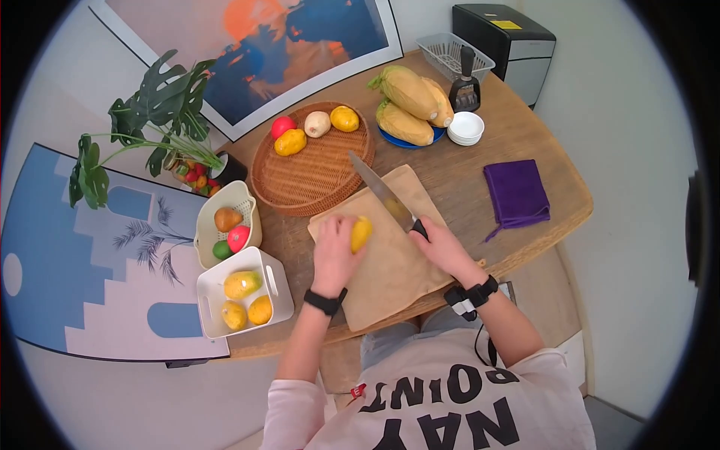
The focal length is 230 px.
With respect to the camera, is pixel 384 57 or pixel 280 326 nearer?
pixel 280 326

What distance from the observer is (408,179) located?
1.615 ft

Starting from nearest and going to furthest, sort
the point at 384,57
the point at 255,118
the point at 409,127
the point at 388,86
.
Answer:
the point at 388,86
the point at 409,127
the point at 384,57
the point at 255,118

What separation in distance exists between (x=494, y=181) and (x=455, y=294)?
26.9 cm

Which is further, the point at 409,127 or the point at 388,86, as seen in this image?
the point at 409,127

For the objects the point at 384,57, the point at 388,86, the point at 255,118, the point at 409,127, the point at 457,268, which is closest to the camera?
the point at 457,268

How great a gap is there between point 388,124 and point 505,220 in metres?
0.340

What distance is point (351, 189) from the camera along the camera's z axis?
52.5cm

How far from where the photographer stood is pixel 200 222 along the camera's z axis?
1.835 ft

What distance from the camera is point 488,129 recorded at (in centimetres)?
49.1

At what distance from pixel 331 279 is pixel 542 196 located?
0.480m

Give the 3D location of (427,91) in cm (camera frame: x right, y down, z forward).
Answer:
(15.3, -28.2, 39.8)

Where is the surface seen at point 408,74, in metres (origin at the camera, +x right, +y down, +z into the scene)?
(0.117, -0.325, 0.399)

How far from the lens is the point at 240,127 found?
72.2 centimetres

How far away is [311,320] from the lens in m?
0.356

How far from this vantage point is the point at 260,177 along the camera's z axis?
63.5cm

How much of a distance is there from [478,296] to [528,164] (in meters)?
0.345

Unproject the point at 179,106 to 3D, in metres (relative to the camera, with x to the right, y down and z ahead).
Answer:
(-0.312, -0.218, 0.283)

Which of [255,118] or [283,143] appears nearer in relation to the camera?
[283,143]

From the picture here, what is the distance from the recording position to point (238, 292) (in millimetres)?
485

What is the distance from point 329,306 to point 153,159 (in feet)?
2.184

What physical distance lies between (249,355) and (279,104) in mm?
808

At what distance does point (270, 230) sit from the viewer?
22.94 inches
